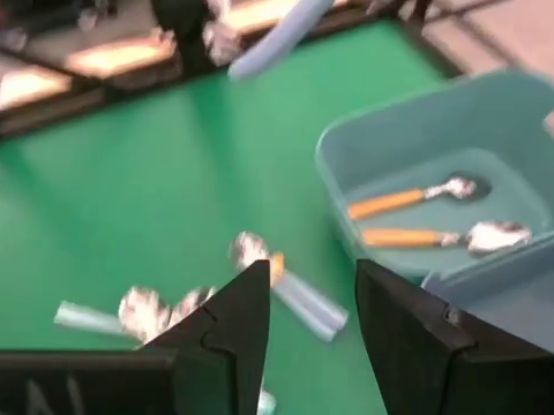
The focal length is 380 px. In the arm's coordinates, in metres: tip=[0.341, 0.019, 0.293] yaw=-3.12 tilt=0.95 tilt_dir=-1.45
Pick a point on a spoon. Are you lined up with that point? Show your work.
Spoon: at (321, 312)
Where the gripper would land if lowered vertically: (332, 401)
Gap right in the image ≈ -0.005 m
Gap up in the image ≈ 0.083 m
Image right, in the arm's axes = (cos(yaw), sin(yaw)) = (cos(-3.12), sin(-3.12)) = (-1.000, -0.022)
Image up, in the arm's axes = (-sin(yaw), cos(yaw)) = (0.022, -1.000)
Move = gap right * image right + gap up * image up = -0.005 * (-1.000, -0.022) + 0.083 * (0.022, -1.000) = (0.007, -0.083) m
New position = tip + move = (0.341, 0.019) + (0.007, -0.083) = (0.348, -0.064) m
Distance to move = sqrt(0.007^2 + (-0.083)^2) = 0.083 m
Lined up (within 0.02 m)? 0.083 >= 0.02, so no
